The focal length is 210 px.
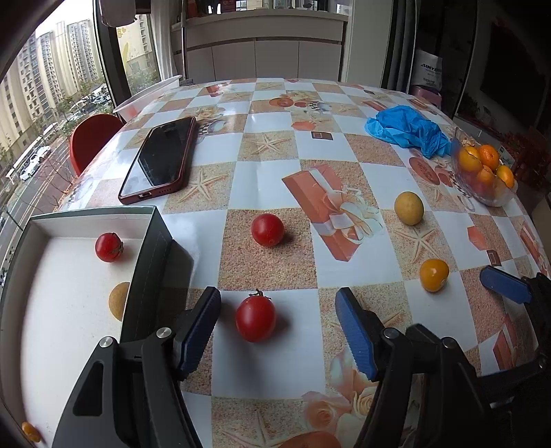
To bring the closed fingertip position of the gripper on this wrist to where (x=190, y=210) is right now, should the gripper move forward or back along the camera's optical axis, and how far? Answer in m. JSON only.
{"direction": "forward", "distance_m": 0.036}

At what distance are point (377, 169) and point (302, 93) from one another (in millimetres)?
255

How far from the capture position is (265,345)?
108 mm

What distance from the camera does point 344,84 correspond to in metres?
0.401

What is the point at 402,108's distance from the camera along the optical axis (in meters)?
0.231

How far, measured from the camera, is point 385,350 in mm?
67

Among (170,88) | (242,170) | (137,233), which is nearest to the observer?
(137,233)

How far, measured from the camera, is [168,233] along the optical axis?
142mm

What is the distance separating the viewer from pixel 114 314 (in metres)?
0.094

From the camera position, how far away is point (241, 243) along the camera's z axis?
0.148 m

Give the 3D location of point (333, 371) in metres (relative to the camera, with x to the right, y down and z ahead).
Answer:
(0.031, 0.076, 0.098)

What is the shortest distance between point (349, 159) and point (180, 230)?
17.9cm

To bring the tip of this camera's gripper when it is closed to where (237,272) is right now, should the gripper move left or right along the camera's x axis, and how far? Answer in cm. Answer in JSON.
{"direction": "left", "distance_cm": 2.6}

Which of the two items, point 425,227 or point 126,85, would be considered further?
point 126,85

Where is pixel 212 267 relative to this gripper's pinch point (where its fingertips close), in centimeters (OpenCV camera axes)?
(-4.3, -1.3, 0.6)

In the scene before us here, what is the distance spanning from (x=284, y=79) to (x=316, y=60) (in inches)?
41.98

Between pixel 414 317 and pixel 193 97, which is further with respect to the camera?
pixel 193 97

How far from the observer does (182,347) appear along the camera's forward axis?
0.214 ft

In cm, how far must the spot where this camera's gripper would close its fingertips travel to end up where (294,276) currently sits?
1.5

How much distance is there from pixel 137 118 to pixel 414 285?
49.3 centimetres

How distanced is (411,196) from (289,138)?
152 millimetres

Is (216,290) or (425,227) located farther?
(425,227)

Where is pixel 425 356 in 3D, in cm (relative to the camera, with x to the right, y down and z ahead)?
(6.0, 4.9, 6.0)

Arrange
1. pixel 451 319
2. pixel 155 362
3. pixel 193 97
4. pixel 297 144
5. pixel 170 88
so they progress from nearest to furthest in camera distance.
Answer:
pixel 155 362 < pixel 451 319 < pixel 297 144 < pixel 193 97 < pixel 170 88

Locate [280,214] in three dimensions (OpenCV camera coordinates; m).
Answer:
(0.002, -0.016, 0.163)

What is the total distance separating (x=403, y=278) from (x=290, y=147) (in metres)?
0.173

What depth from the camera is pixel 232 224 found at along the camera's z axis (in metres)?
0.157
